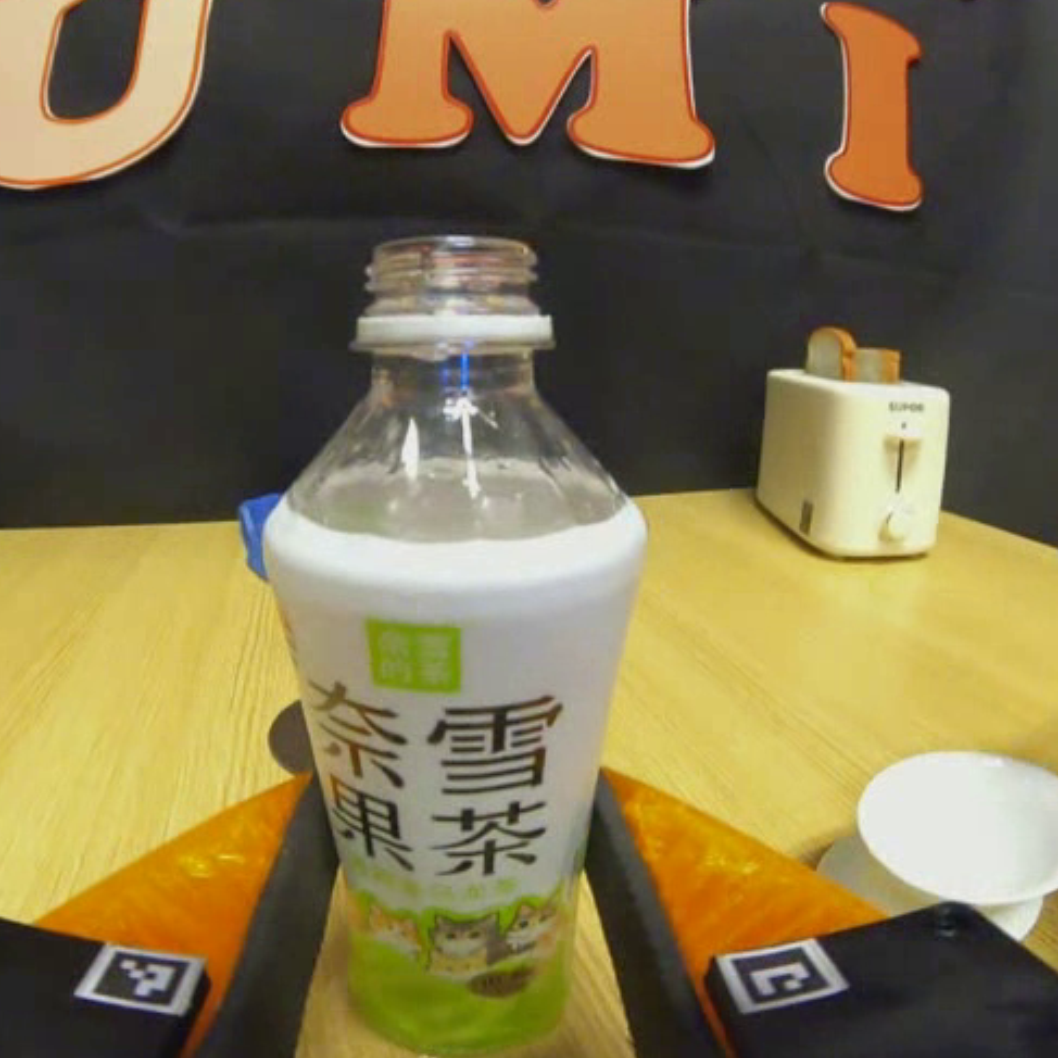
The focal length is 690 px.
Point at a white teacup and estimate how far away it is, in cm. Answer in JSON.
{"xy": [930, 854], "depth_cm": 11.4}
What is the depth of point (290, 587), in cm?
9.4
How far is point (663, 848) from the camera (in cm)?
10.2
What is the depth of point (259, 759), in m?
0.264
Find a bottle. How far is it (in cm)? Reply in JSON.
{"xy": [457, 529], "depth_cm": 8.7}
